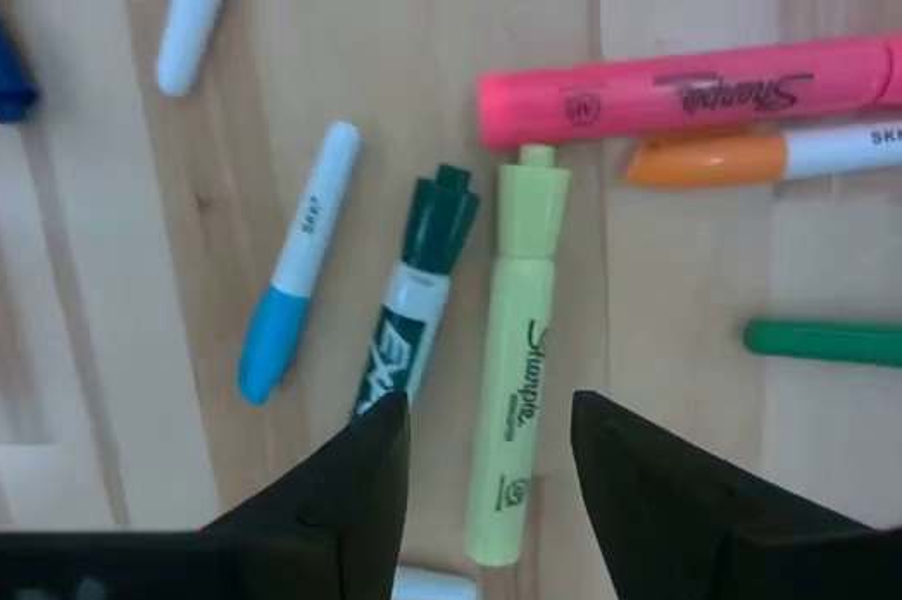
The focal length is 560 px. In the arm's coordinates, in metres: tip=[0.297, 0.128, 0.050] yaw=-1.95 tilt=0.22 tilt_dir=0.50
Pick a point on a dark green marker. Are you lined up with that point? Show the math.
Dark green marker: at (413, 311)
Spot straight below the gripper: (503, 346)
Gap right in the picture ~ -0.025 m
Gap up in the picture ~ 0.008 m
Picture right, in the arm's axes = (cos(yaw), sin(yaw)) = (cos(-1.95), sin(-1.95)) = (-0.370, -0.929)
Picture up, in the arm's axes = (-sin(yaw), cos(yaw)) = (0.929, -0.370)
Move = gap right * picture right + gap up * picture up = -0.025 * (-0.370, -0.929) + 0.008 * (0.929, -0.370) = (0.017, 0.020) m
New position = tip + move = (0.297, 0.128) + (0.017, 0.020) = (0.314, 0.148) m
Length of the move = sqrt(0.017**2 + 0.020**2) = 0.026 m
Lined up (within 0.02 m)? 0.026 >= 0.02, so no
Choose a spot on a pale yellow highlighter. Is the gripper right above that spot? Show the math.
Pale yellow highlighter: at (516, 373)
Spot straight below the gripper: (503, 346)
Gap right in the picture ~ 0.004 m
Gap up in the picture ~ -0.007 m
Picture right, in the arm's axes = (cos(yaw), sin(yaw)) = (cos(-1.95), sin(-1.95)) = (-0.370, -0.929)
Picture up, in the arm's axes = (-sin(yaw), cos(yaw)) = (0.929, -0.370)
Move = gap right * picture right + gap up * picture up = 0.004 * (-0.370, -0.929) + (-0.007) * (0.929, -0.370) = (-0.008, -0.001) m
New position = tip + move = (0.297, 0.128) + (-0.008, -0.001) = (0.289, 0.127) m
Length of the move = sqrt((-0.008)**2 + (-0.001)**2) = 0.008 m
Lined up (within 0.02 m)? 0.008 < 0.02, so yes
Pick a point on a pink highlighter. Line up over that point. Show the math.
Pink highlighter: at (694, 95)
Spot straight below the gripper: (503, 346)
Gap right in the picture ~ 0.044 m
Gap up in the picture ~ 0.064 m
Picture right, in the arm's axes = (cos(yaw), sin(yaw)) = (cos(-1.95), sin(-1.95)) = (-0.370, -0.929)
Picture up, in the arm's axes = (-sin(yaw), cos(yaw)) = (0.929, -0.370)
Move = gap right * picture right + gap up * picture up = 0.044 * (-0.370, -0.929) + 0.064 * (0.929, -0.370) = (0.043, -0.065) m
New position = tip + move = (0.297, 0.128) + (0.043, -0.065) = (0.340, 0.063) m
Length of the move = sqrt(0.043**2 + (-0.065)**2) = 0.078 m
Already lined up (within 0.02 m)? 0.078 >= 0.02, so no
